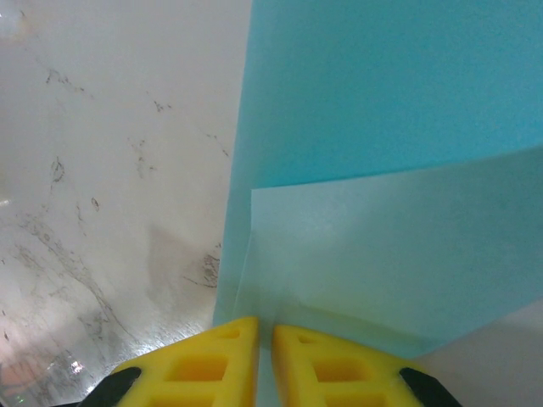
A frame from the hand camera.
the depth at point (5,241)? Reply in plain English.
The scene depth at point (5,241) is 19.7 cm.
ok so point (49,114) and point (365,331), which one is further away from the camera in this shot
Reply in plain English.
Between point (49,114) and point (365,331), the greater distance from the camera belongs to point (49,114).
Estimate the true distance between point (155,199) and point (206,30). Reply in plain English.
The Euclidean distance from point (155,199) to point (206,30) measures 5.2 cm.
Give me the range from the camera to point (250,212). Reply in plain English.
From the look of it, point (250,212) is 8.4 cm from the camera.
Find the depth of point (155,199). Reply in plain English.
Measured from the camera, point (155,199) is 10.5 cm away.
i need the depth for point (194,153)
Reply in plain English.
The distance from the camera to point (194,153) comes out to 9.0 cm.
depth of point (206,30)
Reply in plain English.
The depth of point (206,30) is 7.6 cm.
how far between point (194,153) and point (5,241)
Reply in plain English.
The real-world distance between point (194,153) and point (5,241) is approximately 17.9 cm.
